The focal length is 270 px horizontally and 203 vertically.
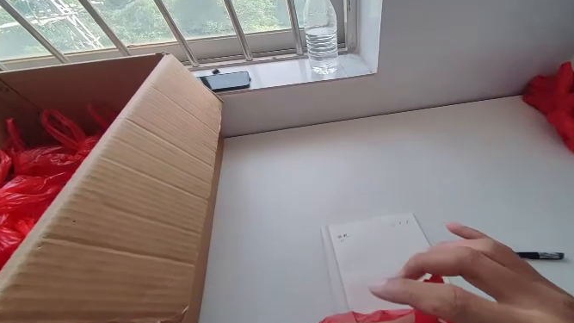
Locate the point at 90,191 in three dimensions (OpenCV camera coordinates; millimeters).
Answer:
(-161, 31, 265)

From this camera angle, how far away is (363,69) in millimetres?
570

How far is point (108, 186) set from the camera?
281 millimetres

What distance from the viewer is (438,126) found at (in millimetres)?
582

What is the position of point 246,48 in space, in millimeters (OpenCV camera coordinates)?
(-98, -359, 627)

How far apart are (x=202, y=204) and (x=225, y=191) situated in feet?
1.011

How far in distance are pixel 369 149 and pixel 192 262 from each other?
43.3cm

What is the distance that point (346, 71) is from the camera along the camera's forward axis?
1.895ft

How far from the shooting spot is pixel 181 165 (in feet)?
1.207

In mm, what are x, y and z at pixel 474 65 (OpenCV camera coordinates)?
(442, -297, 548)

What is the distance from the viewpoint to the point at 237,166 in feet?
2.179

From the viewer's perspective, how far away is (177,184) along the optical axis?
0.352 m

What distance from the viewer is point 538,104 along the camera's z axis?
548 mm

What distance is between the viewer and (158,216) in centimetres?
31.4
